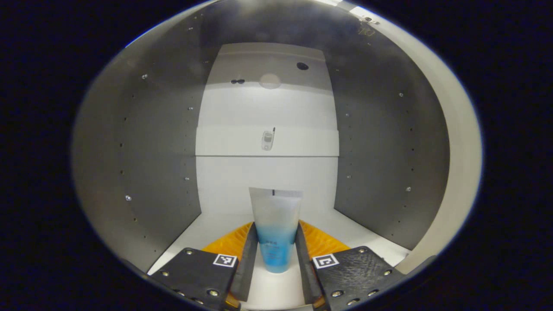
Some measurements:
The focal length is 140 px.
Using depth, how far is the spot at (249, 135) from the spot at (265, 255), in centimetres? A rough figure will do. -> roughly 29 centimetres
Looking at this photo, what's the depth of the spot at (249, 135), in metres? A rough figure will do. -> roughly 0.33 metres
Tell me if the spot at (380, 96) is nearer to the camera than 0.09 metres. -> no
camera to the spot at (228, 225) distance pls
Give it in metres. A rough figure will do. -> roughly 0.26 metres
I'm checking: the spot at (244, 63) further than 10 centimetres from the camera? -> yes
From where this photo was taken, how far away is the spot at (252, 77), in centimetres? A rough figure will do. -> roughly 34 centimetres
